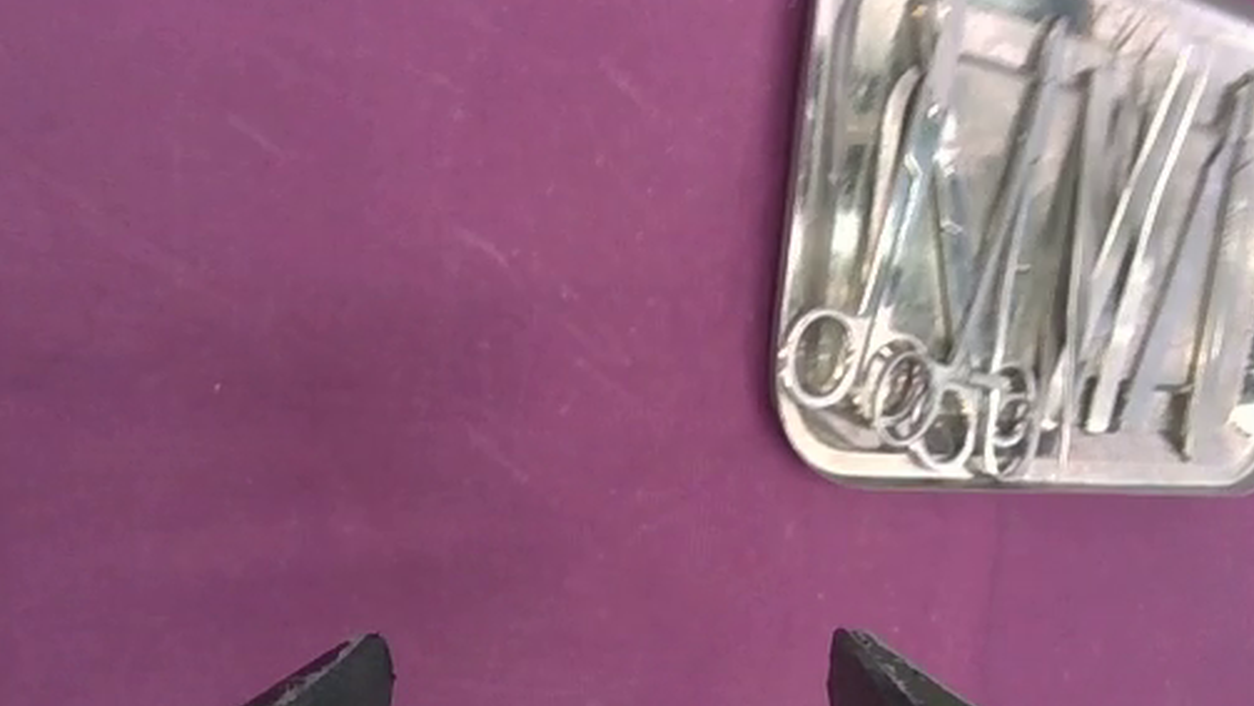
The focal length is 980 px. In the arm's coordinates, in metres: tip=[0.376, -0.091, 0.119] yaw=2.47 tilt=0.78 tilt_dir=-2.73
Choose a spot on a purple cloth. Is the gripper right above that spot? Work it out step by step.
Purple cloth: at (317, 238)
Spot straight below the gripper: (446, 516)
Gap right in the image ≈ -0.028 m
Gap up in the image ≈ 0.066 m
Image right, in the arm's axes = (cos(yaw), sin(yaw)) = (cos(2.47), sin(2.47)) = (-0.783, 0.622)
Image up, in the arm's axes = (-sin(yaw), cos(yaw)) = (-0.622, -0.783)
Move = gap right × image right + gap up × image up = -0.028 × (-0.783, 0.622) + 0.066 × (-0.622, -0.783) = (-0.019, -0.069) m
New position = tip + move = (0.376, -0.091) + (-0.019, -0.069) = (0.357, -0.160) m
Distance to move = √((-0.019)² + (-0.069)²) = 0.072 m
Lined up (within 0.02 m)? 0.072 ≥ 0.02, so no
